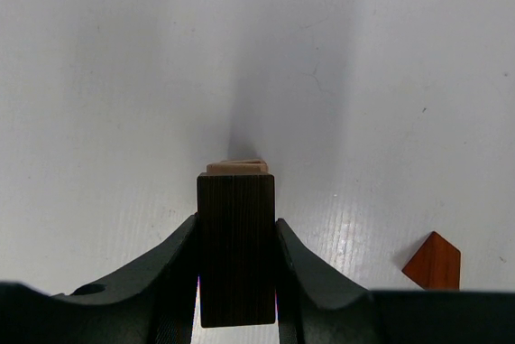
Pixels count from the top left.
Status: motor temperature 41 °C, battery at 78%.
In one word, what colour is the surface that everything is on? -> White
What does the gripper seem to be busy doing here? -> It seems to be holding or picking up a dark wooden block.
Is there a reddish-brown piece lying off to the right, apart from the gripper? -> Yes, there is.
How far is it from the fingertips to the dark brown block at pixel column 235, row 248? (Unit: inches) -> 0.6 inches.
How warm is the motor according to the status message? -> 41 °C
